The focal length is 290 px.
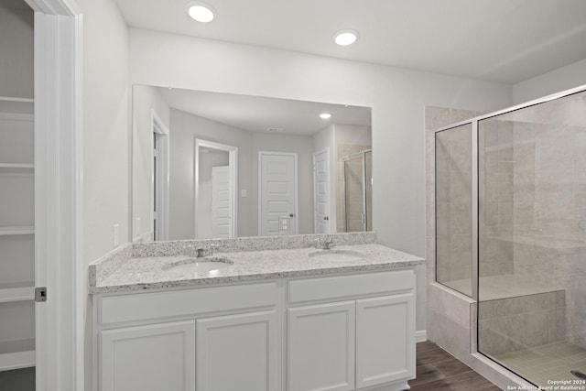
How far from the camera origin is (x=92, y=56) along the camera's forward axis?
1.38 meters

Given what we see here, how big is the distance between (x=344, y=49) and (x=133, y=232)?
80.8 inches

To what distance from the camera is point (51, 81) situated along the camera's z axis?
1165 mm

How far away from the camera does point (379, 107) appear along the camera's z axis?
2.50 metres

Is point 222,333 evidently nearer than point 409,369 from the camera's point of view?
Yes

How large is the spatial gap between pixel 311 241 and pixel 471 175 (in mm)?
1426

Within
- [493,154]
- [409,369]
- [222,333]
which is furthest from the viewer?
[493,154]

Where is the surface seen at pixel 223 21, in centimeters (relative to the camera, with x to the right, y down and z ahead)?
(-46, -115, 190)

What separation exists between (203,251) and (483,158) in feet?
7.39

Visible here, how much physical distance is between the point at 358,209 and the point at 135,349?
180 centimetres

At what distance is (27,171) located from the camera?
1.53 m

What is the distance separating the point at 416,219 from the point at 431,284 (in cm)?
61

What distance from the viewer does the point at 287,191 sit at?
2.30 metres

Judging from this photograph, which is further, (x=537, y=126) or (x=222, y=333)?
(x=537, y=126)

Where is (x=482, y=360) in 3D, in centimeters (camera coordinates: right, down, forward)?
(139, 121, 211)

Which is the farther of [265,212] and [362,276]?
[265,212]

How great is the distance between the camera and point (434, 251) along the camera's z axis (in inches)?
105

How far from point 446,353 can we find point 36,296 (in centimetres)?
276

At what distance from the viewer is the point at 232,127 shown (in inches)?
86.7

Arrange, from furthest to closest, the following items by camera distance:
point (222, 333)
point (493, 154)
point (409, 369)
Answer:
point (493, 154), point (409, 369), point (222, 333)

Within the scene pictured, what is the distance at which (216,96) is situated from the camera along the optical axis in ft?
6.91

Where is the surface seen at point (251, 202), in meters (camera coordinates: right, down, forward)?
(-0.32, 0.06, 2.22)

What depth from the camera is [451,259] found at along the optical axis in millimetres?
2535
